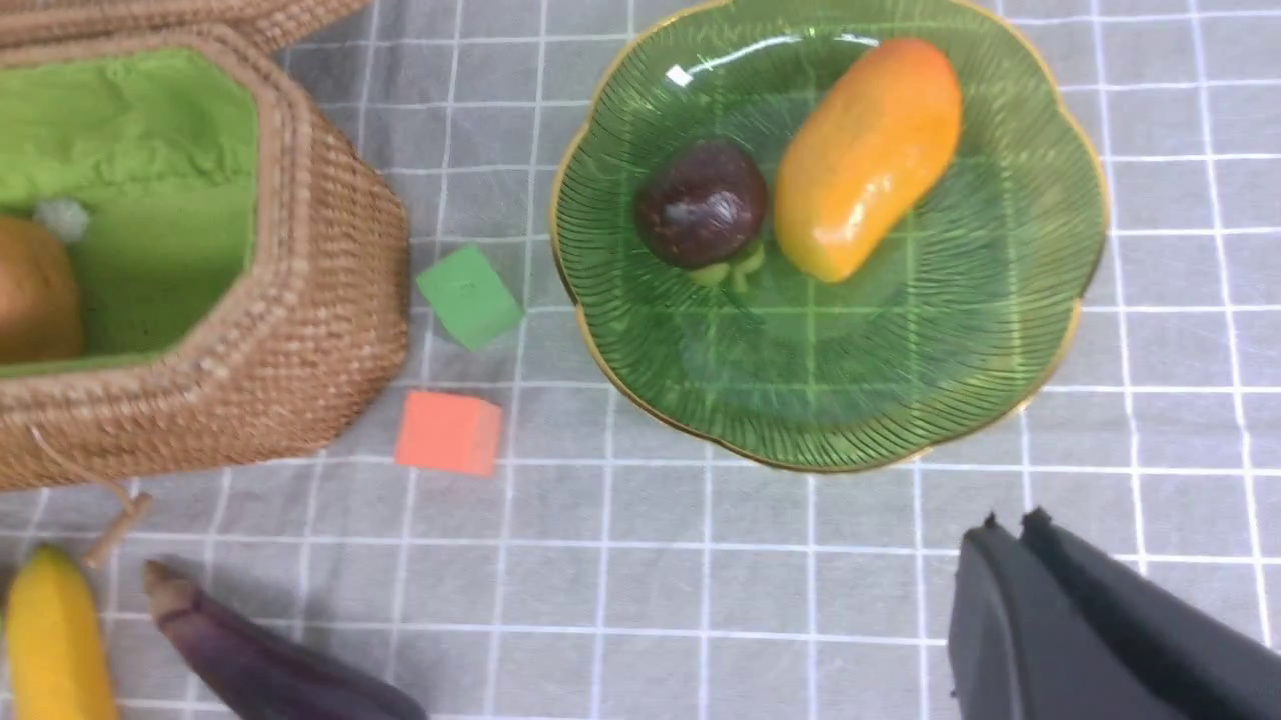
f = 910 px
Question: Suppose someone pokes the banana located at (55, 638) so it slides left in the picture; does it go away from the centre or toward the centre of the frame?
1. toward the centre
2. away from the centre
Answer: 2

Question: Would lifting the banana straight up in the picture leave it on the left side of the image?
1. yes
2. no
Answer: 1

